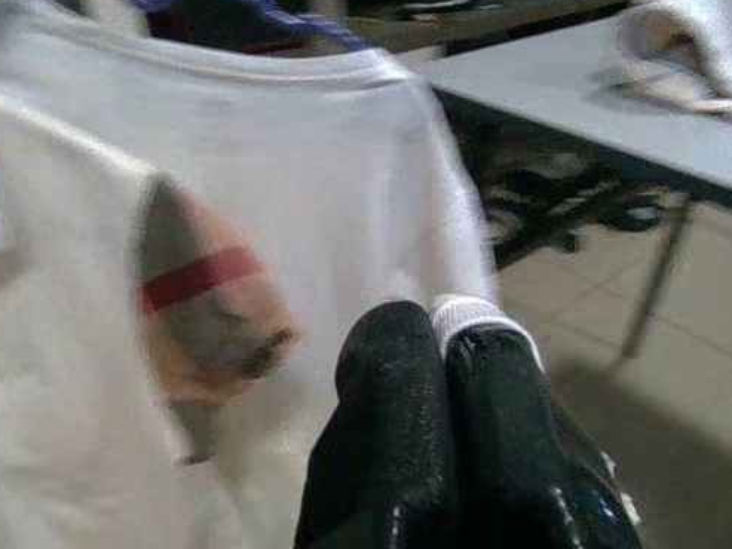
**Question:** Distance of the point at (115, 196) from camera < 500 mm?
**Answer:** Yes

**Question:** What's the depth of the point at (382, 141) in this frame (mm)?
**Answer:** It's 391 mm away.

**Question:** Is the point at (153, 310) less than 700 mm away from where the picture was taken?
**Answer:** Yes

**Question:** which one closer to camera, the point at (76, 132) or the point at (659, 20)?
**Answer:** Closer: the point at (76, 132)

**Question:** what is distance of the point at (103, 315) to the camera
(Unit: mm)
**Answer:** The depth is 348 mm.

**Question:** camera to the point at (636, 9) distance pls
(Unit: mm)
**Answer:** About 508 mm.

